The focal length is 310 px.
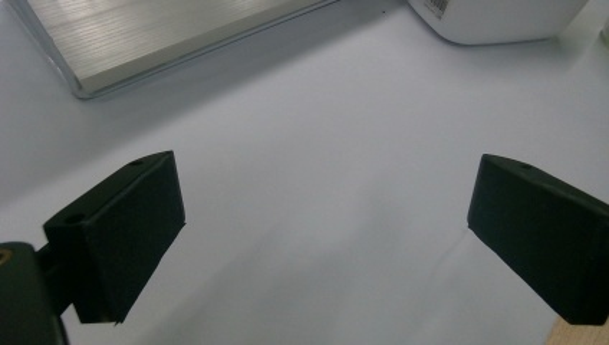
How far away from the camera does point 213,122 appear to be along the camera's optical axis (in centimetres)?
17.7

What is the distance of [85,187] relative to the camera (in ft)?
0.483

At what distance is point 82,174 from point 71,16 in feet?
0.440

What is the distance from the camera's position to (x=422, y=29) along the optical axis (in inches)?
10.11

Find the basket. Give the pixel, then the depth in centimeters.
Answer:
[178,28], 20.9 centimeters

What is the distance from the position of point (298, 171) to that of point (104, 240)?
105 millimetres

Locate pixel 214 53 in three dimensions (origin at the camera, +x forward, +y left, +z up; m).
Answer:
(0.218, 0.063, 0.083)

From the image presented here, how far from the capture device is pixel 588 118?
0.201 metres

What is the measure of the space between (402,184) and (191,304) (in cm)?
11.1

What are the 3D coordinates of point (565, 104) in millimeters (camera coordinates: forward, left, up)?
(209, -176, 46)

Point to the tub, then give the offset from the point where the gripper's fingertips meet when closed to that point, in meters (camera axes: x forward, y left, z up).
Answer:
(503, 17), offset (0.114, -0.135, 0.115)

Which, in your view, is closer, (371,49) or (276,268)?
(276,268)

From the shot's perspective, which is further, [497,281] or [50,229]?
[497,281]

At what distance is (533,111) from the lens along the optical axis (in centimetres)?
20.2

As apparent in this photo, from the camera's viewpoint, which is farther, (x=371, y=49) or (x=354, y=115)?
(x=371, y=49)

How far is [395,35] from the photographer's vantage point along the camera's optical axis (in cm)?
24.9

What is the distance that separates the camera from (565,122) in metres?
0.197

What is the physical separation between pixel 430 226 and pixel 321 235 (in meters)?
0.052

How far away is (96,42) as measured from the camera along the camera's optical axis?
0.195 m
